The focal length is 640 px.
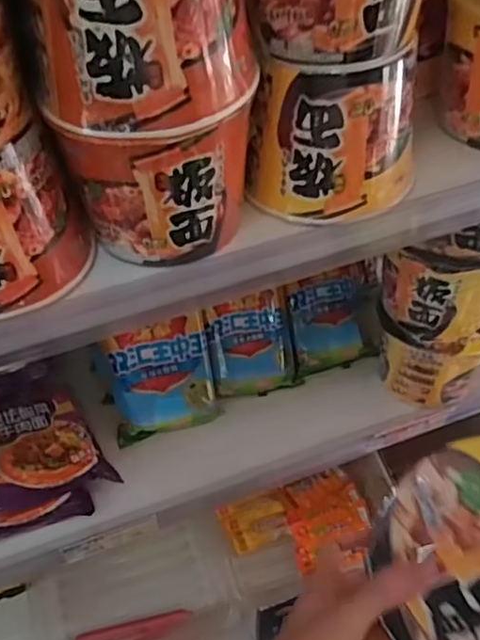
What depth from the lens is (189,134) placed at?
42.9cm

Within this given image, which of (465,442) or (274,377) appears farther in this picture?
(274,377)

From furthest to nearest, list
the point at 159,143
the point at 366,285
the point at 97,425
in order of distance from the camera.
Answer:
1. the point at 366,285
2. the point at 97,425
3. the point at 159,143

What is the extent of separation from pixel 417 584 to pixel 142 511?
386mm

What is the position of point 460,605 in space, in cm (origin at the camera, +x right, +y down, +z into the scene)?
(12.5, 16.1, 33.6)

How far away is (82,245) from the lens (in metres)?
0.512

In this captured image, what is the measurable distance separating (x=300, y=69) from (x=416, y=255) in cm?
22.5

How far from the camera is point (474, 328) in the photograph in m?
0.701

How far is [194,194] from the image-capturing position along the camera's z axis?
46.3 cm

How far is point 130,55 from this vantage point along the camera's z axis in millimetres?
393

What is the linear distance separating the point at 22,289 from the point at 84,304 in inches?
1.99

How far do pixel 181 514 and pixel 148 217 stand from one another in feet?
2.037

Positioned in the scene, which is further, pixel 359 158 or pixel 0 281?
pixel 359 158

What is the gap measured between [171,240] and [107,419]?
0.373 meters

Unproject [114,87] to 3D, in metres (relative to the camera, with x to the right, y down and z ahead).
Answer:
(-0.072, -0.127, 0.403)

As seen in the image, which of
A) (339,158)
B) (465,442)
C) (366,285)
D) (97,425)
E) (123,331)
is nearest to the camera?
(465,442)

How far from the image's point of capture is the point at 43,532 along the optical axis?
651 millimetres

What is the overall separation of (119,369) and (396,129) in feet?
1.197

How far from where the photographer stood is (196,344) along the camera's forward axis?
731mm

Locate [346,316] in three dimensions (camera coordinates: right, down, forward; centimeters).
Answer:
(13.4, 0.2, 82.3)

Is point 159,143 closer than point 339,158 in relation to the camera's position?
Yes

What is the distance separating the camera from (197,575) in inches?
36.20

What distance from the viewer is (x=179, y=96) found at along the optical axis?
0.412m
